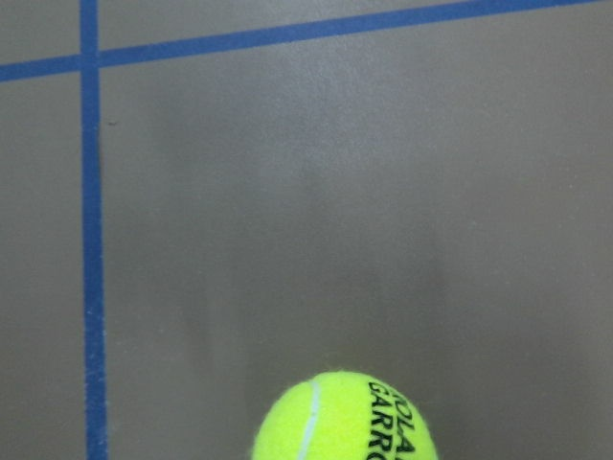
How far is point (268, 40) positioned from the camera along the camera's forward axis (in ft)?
0.79

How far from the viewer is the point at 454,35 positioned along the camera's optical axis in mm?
237

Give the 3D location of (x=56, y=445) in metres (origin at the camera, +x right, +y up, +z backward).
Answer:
(-0.118, -0.102, -0.207)

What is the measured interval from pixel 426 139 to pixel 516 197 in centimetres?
5.3

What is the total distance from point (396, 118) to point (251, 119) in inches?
2.97

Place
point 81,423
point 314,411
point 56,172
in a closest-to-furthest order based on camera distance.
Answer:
point 314,411 < point 81,423 < point 56,172

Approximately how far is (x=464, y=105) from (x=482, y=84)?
0.051 ft

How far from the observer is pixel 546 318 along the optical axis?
211mm

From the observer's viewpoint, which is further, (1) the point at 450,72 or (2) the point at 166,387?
(1) the point at 450,72

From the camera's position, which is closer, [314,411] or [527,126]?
[314,411]

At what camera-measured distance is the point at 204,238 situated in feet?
0.73

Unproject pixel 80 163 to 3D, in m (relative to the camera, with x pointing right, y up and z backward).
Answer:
(-0.118, 0.034, -0.230)

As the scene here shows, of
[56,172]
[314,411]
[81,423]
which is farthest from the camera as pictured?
[56,172]

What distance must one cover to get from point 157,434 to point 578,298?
0.21m

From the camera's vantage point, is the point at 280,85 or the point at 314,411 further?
the point at 280,85

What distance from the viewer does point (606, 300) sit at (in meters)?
0.21

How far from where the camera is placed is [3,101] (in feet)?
0.78

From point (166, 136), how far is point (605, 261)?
229 millimetres

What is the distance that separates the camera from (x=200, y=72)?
9.33 inches

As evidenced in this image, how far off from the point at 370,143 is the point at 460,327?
3.98 inches

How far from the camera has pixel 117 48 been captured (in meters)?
0.24

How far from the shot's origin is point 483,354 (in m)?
0.21

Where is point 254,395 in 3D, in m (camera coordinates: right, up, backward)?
(-0.025, -0.079, -0.208)
